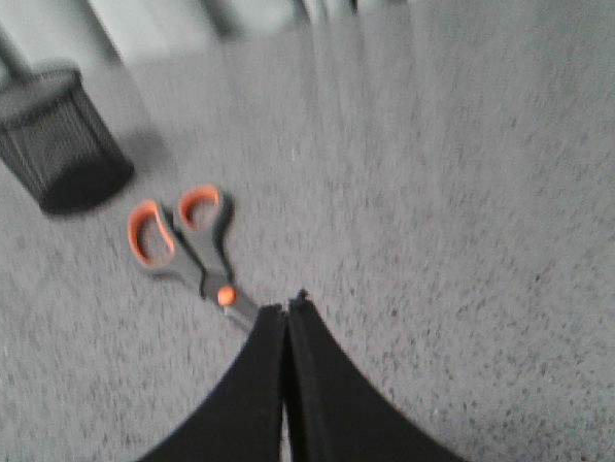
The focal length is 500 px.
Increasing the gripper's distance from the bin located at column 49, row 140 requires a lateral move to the right.
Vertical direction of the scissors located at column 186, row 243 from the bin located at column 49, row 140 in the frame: down
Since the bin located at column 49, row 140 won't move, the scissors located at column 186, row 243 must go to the left in the image to meet it.
